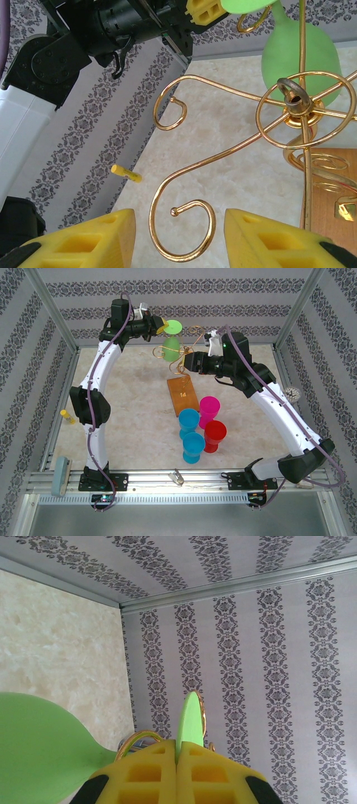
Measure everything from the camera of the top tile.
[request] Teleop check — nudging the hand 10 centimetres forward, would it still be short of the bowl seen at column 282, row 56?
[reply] Yes.
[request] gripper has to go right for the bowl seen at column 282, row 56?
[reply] Yes.
